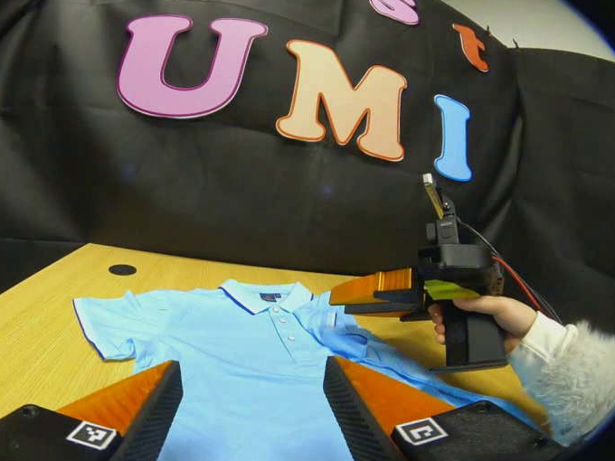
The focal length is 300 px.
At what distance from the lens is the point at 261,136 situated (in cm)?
56.6

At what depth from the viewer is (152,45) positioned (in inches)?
18.06

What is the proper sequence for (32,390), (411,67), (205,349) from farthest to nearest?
(411,67), (205,349), (32,390)

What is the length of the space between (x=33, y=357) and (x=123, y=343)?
112 mm

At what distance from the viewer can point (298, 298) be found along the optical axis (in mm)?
467

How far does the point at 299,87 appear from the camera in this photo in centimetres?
56.3

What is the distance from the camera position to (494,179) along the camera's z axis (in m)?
0.732

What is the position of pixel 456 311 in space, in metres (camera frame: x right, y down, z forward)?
(0.163, 0.093, 0.269)

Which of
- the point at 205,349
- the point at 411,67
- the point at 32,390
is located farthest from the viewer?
the point at 411,67

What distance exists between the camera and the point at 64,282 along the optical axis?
331 millimetres

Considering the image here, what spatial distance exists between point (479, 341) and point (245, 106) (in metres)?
0.599

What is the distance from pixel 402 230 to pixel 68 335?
709mm

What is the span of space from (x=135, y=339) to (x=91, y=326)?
6.0 centimetres

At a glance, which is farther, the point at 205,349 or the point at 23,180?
the point at 23,180

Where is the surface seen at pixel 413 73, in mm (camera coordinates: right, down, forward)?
(308, -471, 633)

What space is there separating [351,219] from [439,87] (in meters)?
0.515

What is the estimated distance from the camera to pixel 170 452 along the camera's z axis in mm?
134

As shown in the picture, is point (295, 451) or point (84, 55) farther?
point (84, 55)

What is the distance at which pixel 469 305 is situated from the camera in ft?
0.823

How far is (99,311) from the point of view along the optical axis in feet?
0.953

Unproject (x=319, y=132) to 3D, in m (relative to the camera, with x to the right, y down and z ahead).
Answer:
(0.033, -0.237, 0.588)

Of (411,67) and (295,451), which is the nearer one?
(295,451)

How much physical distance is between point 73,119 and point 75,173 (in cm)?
14.2
